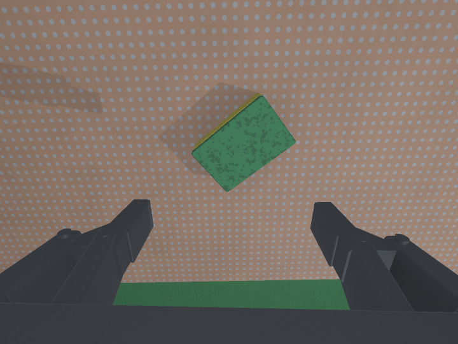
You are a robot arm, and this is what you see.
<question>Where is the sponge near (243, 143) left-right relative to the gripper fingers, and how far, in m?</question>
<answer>Right: 0.010 meters</answer>
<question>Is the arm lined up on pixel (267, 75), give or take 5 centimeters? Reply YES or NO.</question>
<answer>NO</answer>
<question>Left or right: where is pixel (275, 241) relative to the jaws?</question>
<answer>Right</answer>
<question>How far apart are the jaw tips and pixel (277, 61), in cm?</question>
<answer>16.6 centimeters</answer>
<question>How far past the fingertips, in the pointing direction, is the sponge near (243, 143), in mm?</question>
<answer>107 millimeters</answer>
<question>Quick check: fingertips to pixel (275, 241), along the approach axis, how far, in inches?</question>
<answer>5.7 inches</answer>
